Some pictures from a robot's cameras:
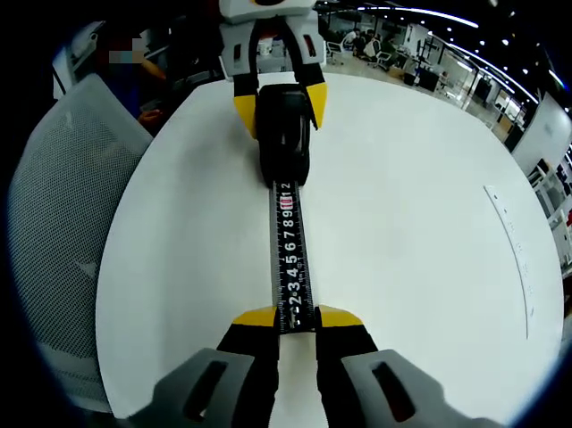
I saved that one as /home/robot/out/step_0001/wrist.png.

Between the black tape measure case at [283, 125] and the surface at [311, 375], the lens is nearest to the surface at [311, 375].
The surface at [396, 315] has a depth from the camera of 12.1 cm.
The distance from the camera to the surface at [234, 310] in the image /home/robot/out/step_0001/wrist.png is 12.6 cm.
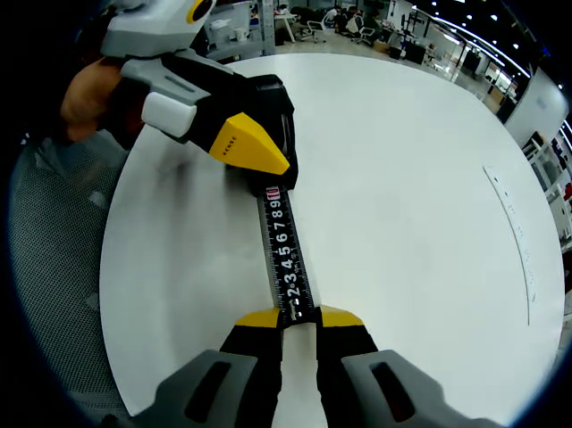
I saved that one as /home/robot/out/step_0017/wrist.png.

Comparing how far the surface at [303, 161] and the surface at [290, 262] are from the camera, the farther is the surface at [303, 161].
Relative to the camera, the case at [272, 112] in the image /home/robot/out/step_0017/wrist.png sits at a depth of 11.3 cm.
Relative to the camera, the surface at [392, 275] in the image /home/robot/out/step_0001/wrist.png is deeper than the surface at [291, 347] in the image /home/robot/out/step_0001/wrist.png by 2.8 cm.
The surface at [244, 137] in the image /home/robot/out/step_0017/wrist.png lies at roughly 10.0 cm from the camera.
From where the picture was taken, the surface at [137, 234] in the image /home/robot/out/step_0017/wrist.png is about 15.1 cm away.
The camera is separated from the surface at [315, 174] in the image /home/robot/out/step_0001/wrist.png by 19.5 cm.
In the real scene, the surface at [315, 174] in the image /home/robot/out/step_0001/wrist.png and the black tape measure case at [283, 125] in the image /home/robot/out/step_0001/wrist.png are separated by 6.7 cm, point to point.
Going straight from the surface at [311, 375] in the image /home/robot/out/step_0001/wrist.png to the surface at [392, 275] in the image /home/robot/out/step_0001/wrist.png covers 10.3 cm.
